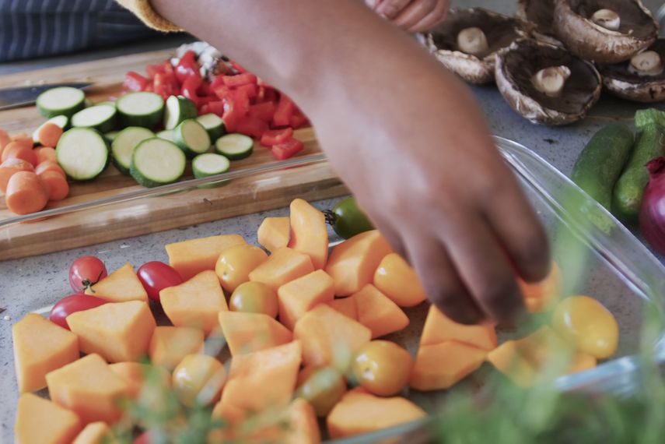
What's the mushroom cap at (538, 101)'s width?
(A) 0.14m
(B) 0.08m
(B) 0.08m
In this image, is the portobello mushroom at (472, 41) narrower than 0.2m?
(A) Yes
(B) No
(A) Yes
Which sits closer to the camera, the red cherry tomato at (73, 308) or the mushroom cap at (538, 101), in this frame?
(A) the red cherry tomato
(B) the mushroom cap
(A) the red cherry tomato
what is distance of the orange vegetable cube at (115, 329) to the camera
(A) 0.60m
(B) 1.16m
(A) 0.60m
